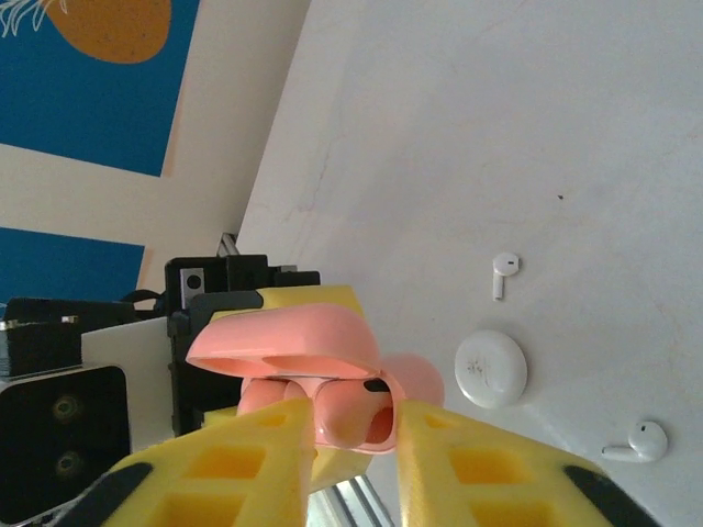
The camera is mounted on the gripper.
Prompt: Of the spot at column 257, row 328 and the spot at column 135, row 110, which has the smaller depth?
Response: the spot at column 257, row 328

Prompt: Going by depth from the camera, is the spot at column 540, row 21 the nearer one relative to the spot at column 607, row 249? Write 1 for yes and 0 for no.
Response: 0

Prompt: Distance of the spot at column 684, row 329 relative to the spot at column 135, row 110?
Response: about 678 millimeters

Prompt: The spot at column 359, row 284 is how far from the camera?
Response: about 423 millimeters

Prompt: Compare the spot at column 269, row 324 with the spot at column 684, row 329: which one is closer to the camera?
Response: the spot at column 269, row 324

